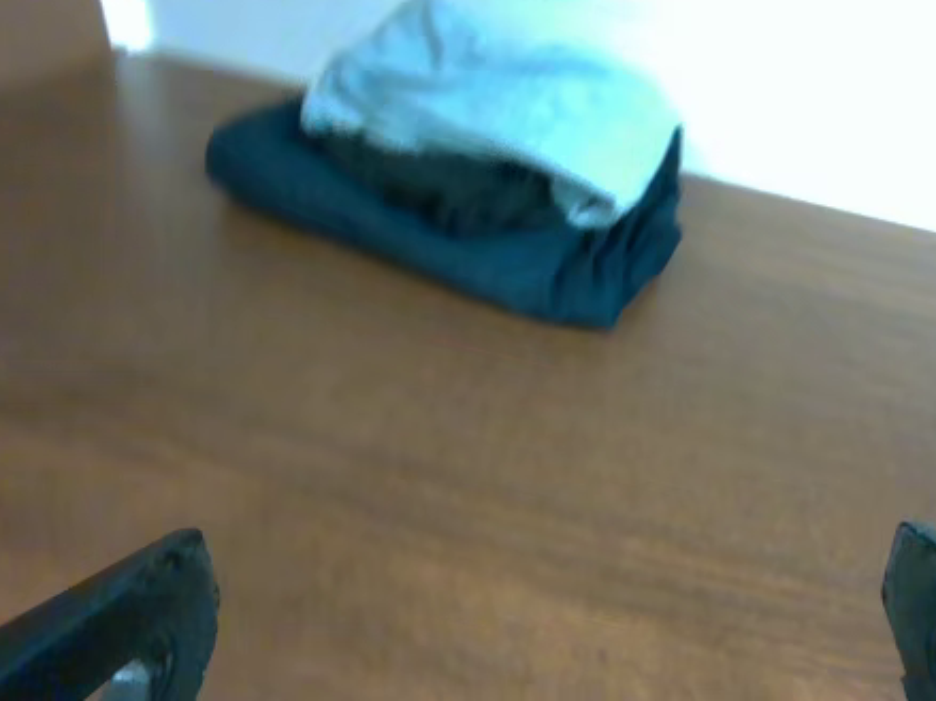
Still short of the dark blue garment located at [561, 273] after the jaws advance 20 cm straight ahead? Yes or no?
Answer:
yes
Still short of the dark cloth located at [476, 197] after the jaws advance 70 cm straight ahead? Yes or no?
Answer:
no
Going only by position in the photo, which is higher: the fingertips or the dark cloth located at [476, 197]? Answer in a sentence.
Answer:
The dark cloth located at [476, 197] is higher in the photo.
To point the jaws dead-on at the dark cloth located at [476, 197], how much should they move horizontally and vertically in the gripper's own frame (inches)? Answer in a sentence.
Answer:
Aligning the claw with the dark cloth located at [476, 197] in the gripper's frame takes 1.8 in to the left and 1.5 in down.
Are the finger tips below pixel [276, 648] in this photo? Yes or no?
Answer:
No.
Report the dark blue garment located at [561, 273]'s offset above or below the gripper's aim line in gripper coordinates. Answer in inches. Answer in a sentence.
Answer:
The gripper's vertical error to the dark blue garment located at [561, 273], expressed in its own frame, is 2.9 in down.
